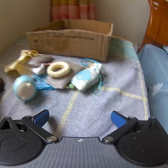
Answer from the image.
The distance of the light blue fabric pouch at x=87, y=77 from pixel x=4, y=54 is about 391mm.
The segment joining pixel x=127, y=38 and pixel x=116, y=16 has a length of 310mm.
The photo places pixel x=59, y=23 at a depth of 385mm.
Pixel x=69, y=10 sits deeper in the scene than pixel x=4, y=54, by 278mm.
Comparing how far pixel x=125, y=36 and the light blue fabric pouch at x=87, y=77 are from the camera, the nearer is the light blue fabric pouch at x=87, y=77.
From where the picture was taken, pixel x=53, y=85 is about 180mm away.
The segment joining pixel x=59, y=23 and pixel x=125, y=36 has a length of 908mm.
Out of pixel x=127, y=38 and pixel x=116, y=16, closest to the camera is pixel x=116, y=16.
